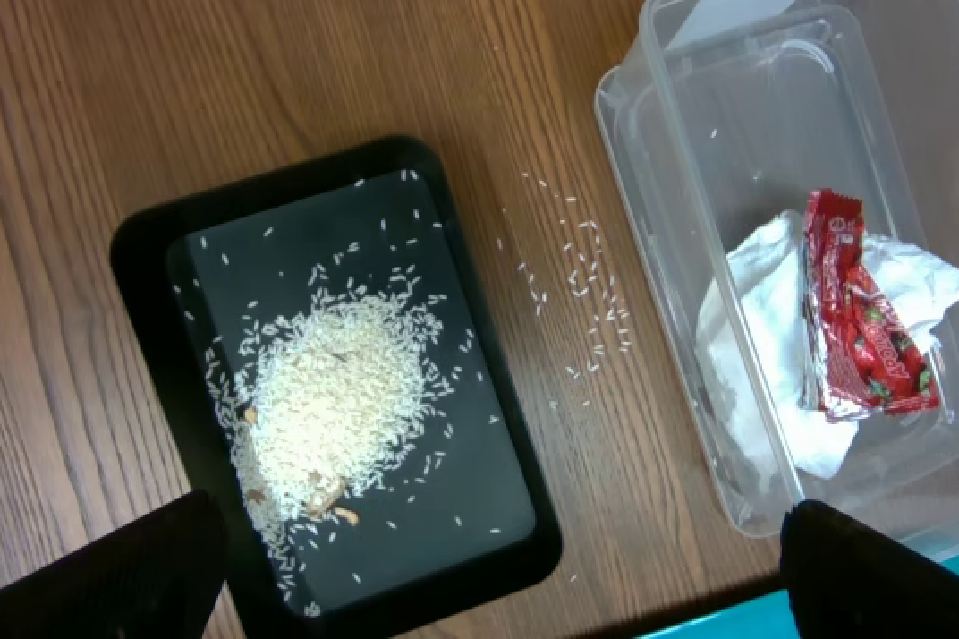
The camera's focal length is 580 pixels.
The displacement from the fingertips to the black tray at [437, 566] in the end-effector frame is 45 millimetres left, 232 millimetres down and 192 millimetres forward.
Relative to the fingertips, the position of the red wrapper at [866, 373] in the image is higher.
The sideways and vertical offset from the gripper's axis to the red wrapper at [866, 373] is 206 millimetres right and 101 millimetres down.
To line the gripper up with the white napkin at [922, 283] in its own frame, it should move 246 millimetres right and 59 millimetres down.
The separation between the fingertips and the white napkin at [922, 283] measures 354 millimetres.
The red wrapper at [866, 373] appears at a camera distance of 331 millimetres.
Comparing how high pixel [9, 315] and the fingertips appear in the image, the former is higher.
